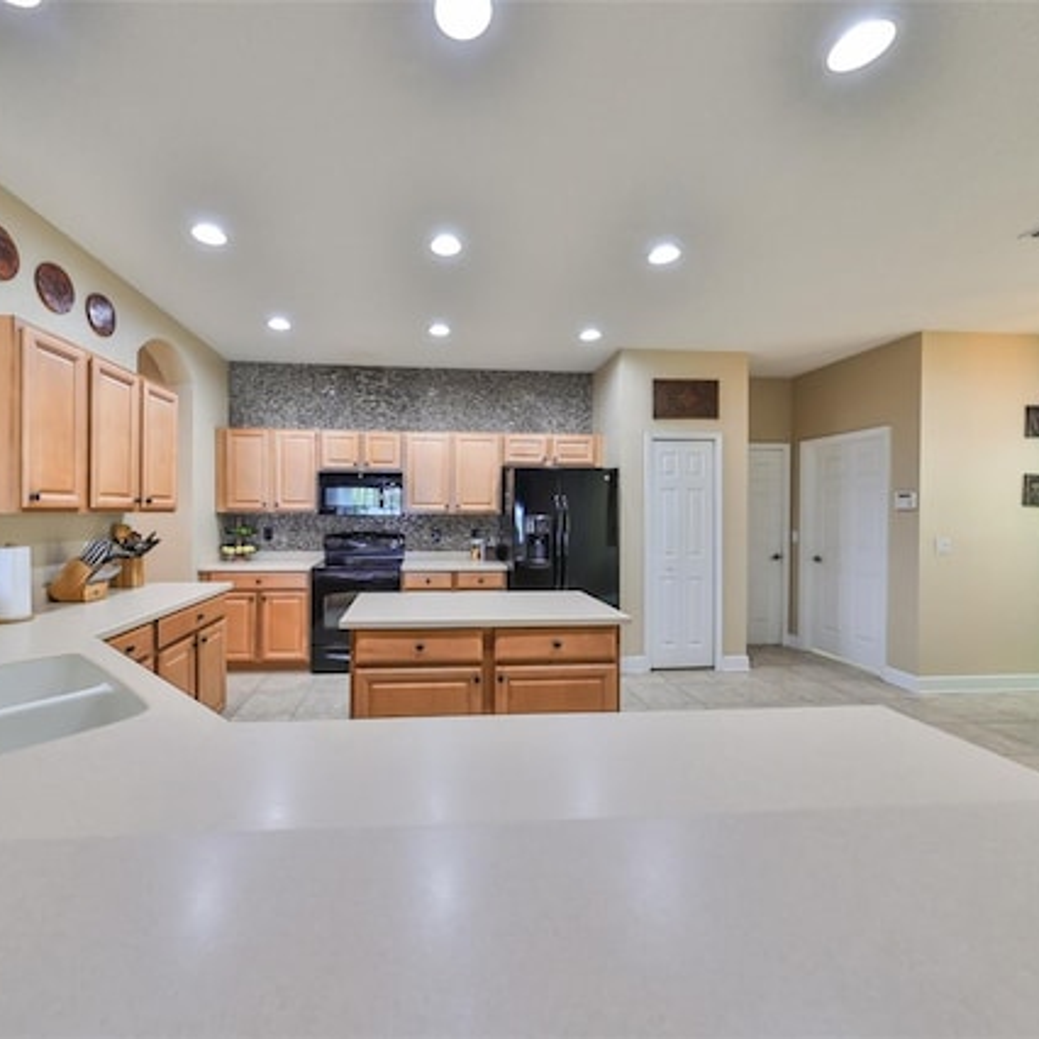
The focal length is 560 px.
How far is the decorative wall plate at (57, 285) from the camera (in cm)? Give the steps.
Edge pixels: (54, 262), (54, 313)
True size: about 25.0 cm
Apparent size = 313 - 262 = 51 px
Depth = focal length * true size / apparent size = 560 * 25.0 / 51 = 274.5 cm
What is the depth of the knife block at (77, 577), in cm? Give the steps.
Edge pixels: (47, 587), (109, 587)
True size: about 30.4 cm
Apparent size = 109 - 47 = 62 px
Depth = focal length * true size / apparent size = 560 * 30.4 / 62 = 274.6 cm
